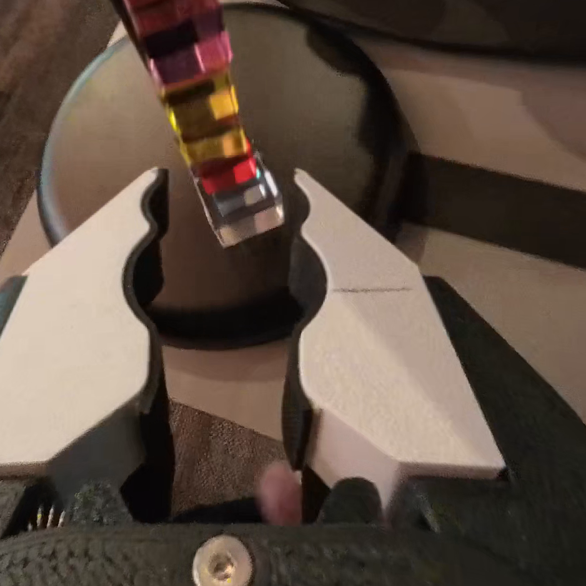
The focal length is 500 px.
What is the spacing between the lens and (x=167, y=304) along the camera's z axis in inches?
11.05

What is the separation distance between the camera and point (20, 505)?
0.060 m

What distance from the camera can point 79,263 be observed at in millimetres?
93

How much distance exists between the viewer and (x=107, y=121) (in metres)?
0.304

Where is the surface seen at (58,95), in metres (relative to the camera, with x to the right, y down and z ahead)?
(-0.600, -0.510, 1.150)

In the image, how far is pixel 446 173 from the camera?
0.324 metres

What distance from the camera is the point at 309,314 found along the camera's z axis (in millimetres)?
107

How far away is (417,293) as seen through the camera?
9.5cm

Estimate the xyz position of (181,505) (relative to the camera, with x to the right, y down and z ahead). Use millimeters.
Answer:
(-208, 363, 942)

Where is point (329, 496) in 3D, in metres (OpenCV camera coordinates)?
(0.004, 0.023, 0.065)

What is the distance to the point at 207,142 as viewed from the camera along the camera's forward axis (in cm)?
18.6

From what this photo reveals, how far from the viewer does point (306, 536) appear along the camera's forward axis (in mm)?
58
